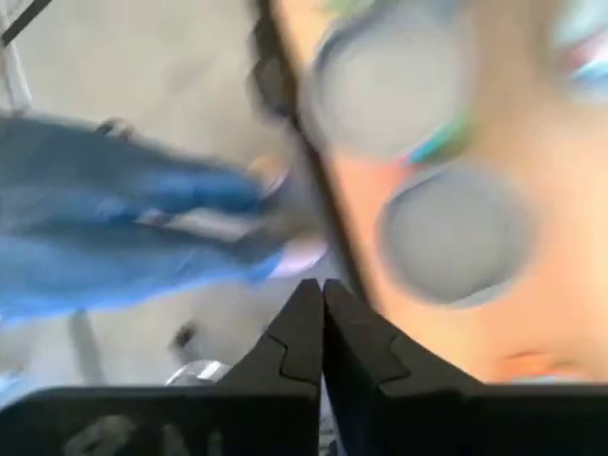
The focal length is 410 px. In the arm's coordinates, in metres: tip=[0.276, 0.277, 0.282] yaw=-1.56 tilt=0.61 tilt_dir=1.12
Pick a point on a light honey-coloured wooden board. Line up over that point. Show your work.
Light honey-coloured wooden board: at (594, 162)
Spot straight below the gripper: (445, 239)
Gap right in the picture ≈ 0.067 m
Gap up in the picture ≈ 0.041 m
Picture right, in the arm's axes = (cos(yaw), sin(yaw)) = (cos(-1.56), sin(-1.56)) = (0.011, -1.000)
Picture up, in the arm's axes = (-sin(yaw), cos(yaw)) = (1.000, 0.011)
Move = gap right × picture right + gap up × picture up = 0.067 × (0.011, -1.000) + 0.041 × (1.000, 0.011) = (0.042, -0.067) m
New position = tip + move = (0.276, 0.277) + (0.042, -0.067) = (0.318, 0.210) m
Distance to move = √(0.042² + (-0.067)²) = 0.079 m
Already lined up (within 0.02 m)? 0.079 ≥ 0.02, so no
